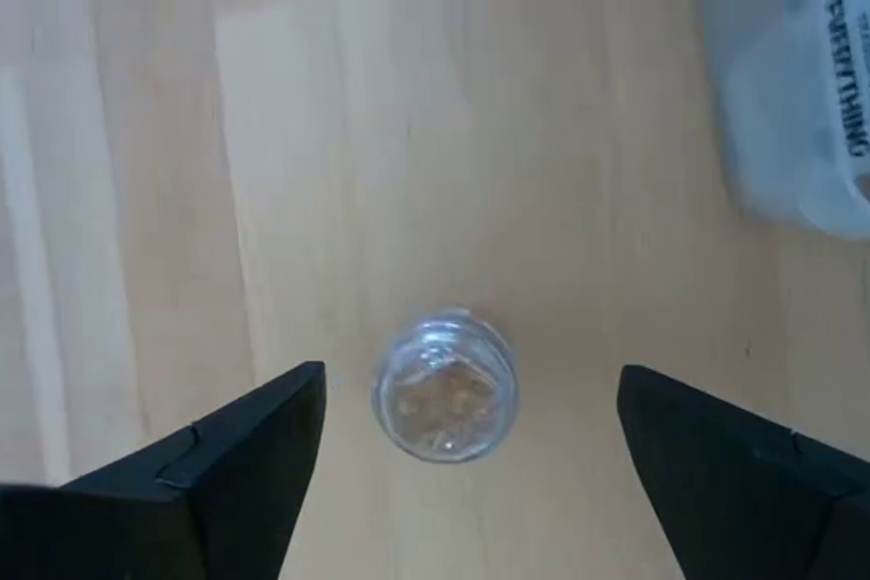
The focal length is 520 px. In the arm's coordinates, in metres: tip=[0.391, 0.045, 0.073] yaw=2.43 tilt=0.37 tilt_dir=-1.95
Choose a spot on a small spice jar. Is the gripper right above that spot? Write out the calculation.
Small spice jar: pixel (443, 395)
Where the gripper would land: (473, 371)
Offset right in the image ≈ -0.008 m
Offset up in the image ≈ -0.007 m
Image right, in the arm's axes = (cos(yaw), sin(yaw)) = (cos(2.43), sin(2.43)) = (-0.757, 0.653)
Image up, in the arm's axes = (-sin(yaw), cos(yaw)) = (-0.653, -0.757)
Move = offset right · image right + offset up · image up = -0.008 · (-0.757, 0.653) + (-0.007) · (-0.653, -0.757) = (0.011, 0.000) m
Target = tip + move = (0.391, 0.045) + (0.011, 0.000) = (0.402, 0.045) m
Distance to move = √(0.011² + 0.000²) = 0.011 m
Lined up (within 0.02 m)? 0.011 < 0.02, so yes
